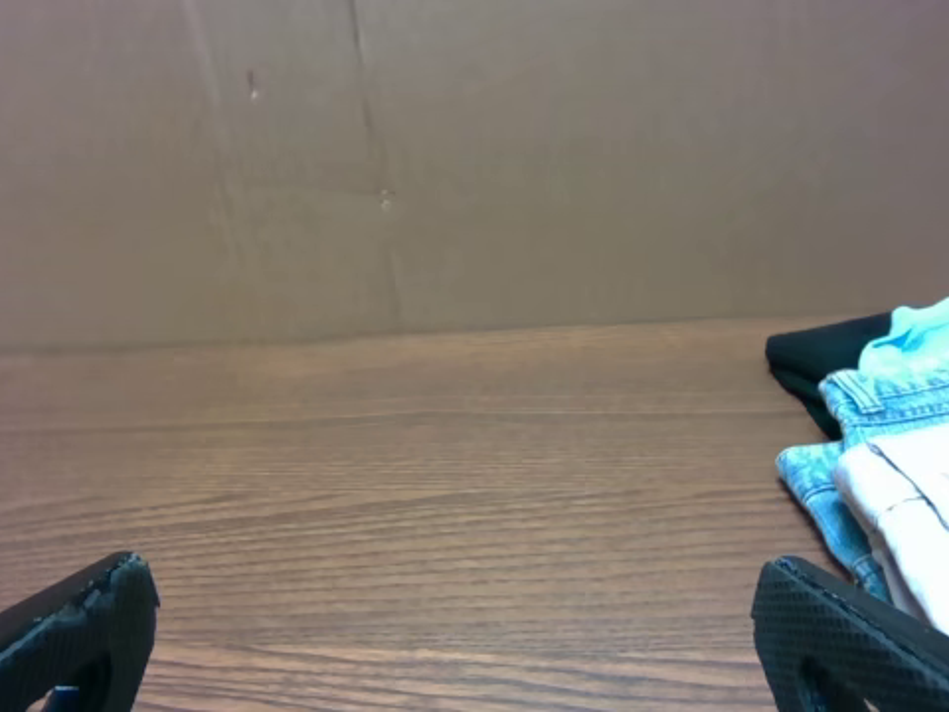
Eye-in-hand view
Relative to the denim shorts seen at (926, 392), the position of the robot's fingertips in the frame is lower.
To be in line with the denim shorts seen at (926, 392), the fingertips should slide 27 cm to the right.
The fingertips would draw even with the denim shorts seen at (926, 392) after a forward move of 25 cm.
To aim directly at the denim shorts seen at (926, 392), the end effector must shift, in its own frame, down.
